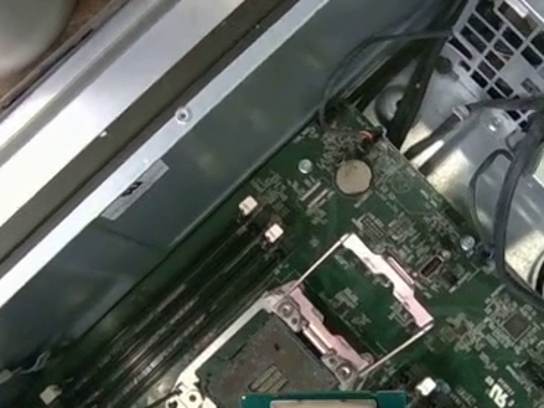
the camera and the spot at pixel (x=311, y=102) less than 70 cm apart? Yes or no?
Yes.
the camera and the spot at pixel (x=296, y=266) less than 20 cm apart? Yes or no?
No.
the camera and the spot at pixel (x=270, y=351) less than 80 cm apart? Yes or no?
Yes.
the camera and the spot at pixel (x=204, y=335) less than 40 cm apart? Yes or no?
Yes.
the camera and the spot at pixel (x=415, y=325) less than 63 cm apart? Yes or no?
Yes.
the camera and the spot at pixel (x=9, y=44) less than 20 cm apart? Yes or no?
No.
